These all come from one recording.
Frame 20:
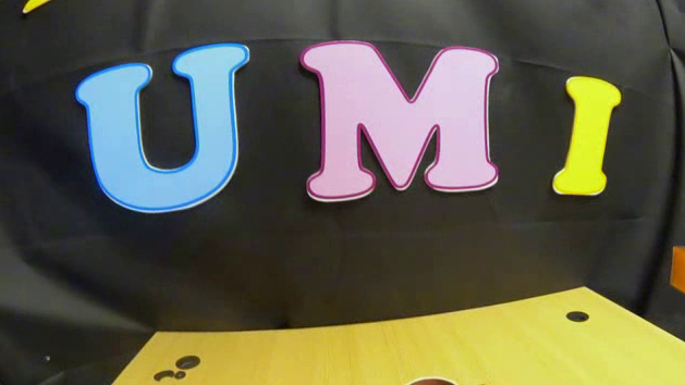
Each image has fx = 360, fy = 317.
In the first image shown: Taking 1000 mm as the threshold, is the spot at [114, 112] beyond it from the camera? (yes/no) No.
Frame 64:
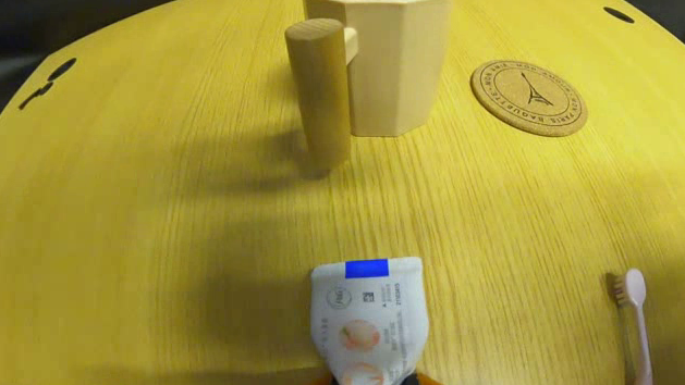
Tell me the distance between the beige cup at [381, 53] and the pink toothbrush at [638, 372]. 225 mm.
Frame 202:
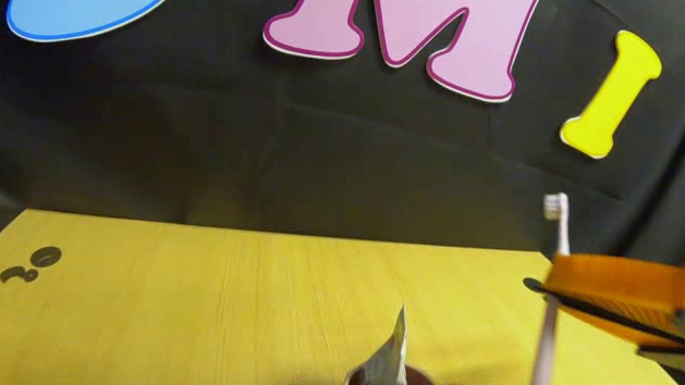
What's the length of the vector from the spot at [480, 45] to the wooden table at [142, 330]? 576 mm.
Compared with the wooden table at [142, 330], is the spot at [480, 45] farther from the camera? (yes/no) Yes.
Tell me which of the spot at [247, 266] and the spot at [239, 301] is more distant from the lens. The spot at [247, 266].
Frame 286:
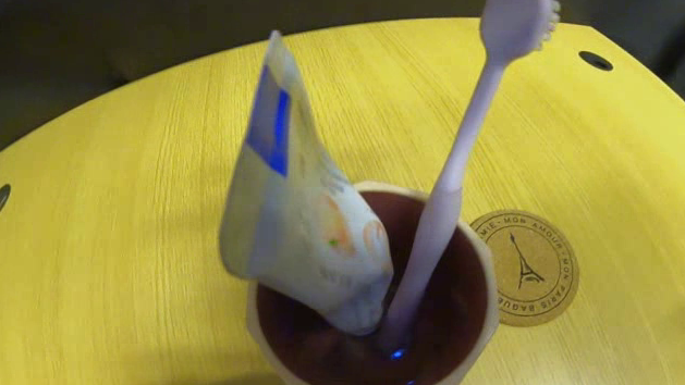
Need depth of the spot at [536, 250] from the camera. 214 mm.
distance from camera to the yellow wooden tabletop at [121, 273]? 228 mm.
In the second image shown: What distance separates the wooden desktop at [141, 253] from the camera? 181 mm.
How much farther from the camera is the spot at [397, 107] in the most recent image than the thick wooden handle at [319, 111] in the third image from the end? 162 mm.
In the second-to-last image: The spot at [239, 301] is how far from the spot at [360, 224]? 258 mm.
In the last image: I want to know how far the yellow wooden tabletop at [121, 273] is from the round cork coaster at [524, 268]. 299 mm.
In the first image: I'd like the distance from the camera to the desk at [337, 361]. 550 mm.
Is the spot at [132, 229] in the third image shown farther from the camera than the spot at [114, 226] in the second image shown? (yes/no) Yes.
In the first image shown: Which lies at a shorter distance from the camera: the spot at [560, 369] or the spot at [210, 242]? The spot at [560, 369].
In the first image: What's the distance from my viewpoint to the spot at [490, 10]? 551 mm.
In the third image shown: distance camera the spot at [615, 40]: 416 mm.
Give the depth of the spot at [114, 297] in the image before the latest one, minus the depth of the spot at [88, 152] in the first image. -190 mm.
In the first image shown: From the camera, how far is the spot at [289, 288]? 641 mm.
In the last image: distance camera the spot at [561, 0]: 378 mm.
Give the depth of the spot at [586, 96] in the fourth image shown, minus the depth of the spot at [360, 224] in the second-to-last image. -256 mm.
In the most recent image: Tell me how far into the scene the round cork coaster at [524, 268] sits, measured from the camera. 207 mm.
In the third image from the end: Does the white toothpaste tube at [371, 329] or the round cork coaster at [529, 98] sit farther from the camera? The round cork coaster.
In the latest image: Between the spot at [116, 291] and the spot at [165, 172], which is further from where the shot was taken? The spot at [165, 172].
